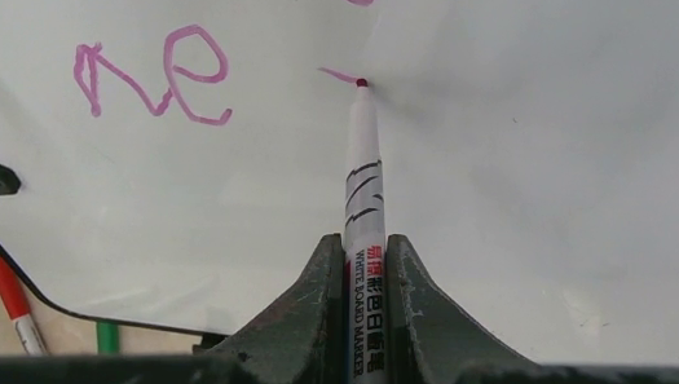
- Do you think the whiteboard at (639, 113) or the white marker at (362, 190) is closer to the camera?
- The white marker
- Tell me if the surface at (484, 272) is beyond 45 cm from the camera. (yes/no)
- No
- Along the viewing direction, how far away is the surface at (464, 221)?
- About 8.8 in
